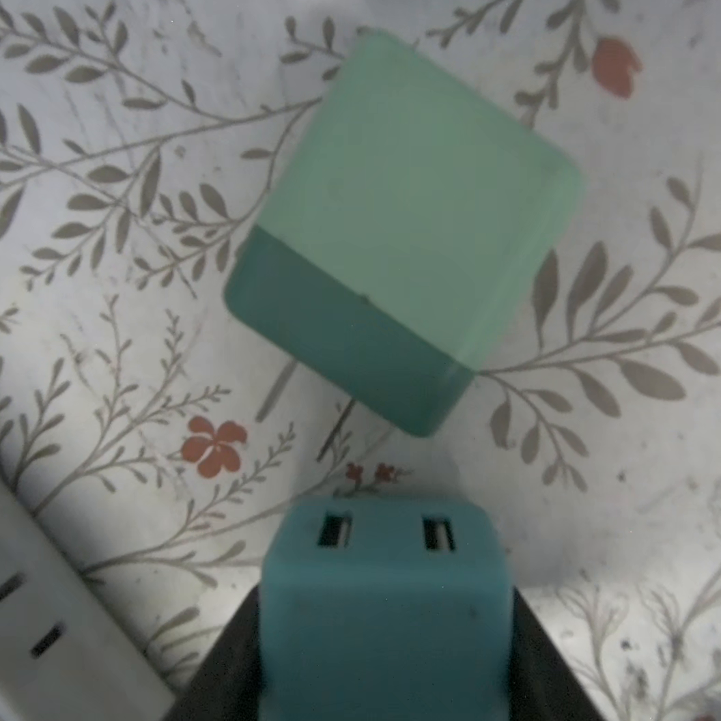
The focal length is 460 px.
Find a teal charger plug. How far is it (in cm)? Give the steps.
Pixel: (384, 578)
Opposite edges: (259, 633), (512, 633)
Size in the image = 512 − 259 = 253 px
True size ≈ 4.1 cm
Distance = focal length × true size / size in the image = 460 × 4.1 / 253 = 7.5 cm
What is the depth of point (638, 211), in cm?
8.8
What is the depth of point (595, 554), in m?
0.099
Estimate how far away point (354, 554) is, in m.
0.077
